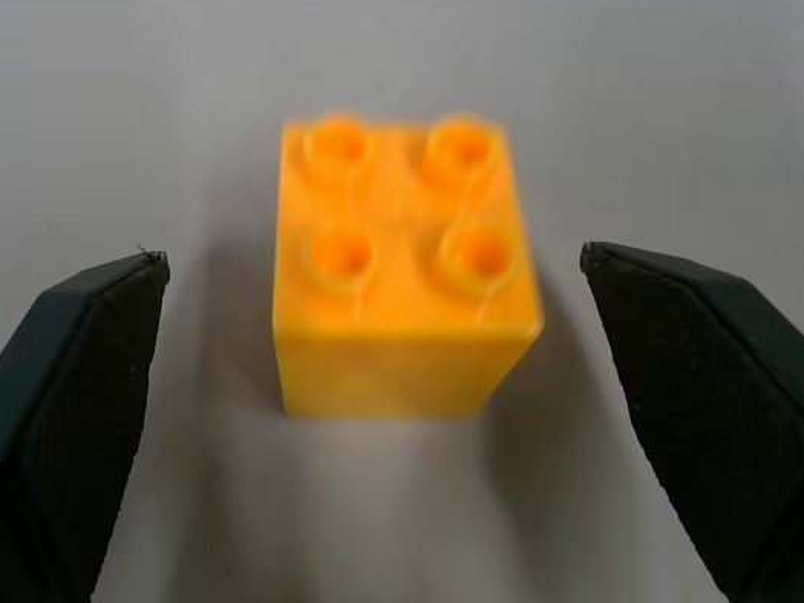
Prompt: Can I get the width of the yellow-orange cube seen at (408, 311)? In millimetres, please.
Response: 33 mm

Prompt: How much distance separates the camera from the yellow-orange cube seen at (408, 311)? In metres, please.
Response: 0.074 m

